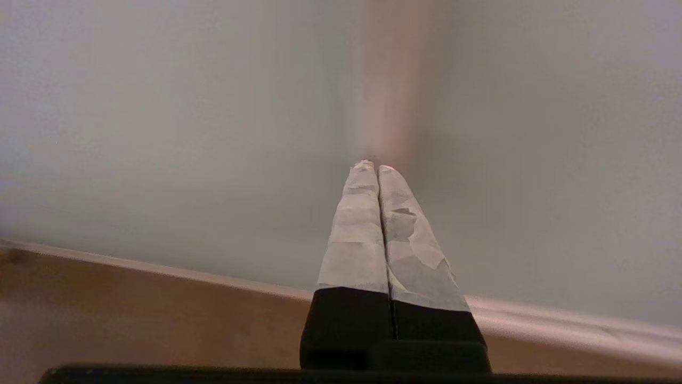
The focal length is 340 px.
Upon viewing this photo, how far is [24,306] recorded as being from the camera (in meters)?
0.796

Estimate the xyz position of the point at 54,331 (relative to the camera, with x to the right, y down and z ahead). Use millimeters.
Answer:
(-656, 313, 772)

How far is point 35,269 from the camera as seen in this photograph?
832 millimetres

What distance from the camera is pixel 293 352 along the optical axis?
73.8 cm

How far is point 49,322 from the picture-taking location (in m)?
0.780

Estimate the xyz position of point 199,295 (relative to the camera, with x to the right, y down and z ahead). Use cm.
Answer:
(-33.5, 23.8, 79.6)

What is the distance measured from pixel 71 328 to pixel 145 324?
0.563 ft

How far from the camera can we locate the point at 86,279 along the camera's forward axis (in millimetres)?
819

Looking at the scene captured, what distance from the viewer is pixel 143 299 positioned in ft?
2.609

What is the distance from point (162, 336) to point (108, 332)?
12.7 cm

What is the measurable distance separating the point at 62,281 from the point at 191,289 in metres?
0.319

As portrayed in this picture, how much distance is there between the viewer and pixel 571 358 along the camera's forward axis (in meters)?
0.733

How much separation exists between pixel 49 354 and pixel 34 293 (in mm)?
155

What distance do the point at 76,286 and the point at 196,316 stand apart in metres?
0.310

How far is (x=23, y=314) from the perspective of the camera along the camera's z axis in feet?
2.589

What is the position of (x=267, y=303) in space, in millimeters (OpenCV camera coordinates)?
(-173, 251, 785)

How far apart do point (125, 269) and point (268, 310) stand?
1.214 feet

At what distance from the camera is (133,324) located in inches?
30.46
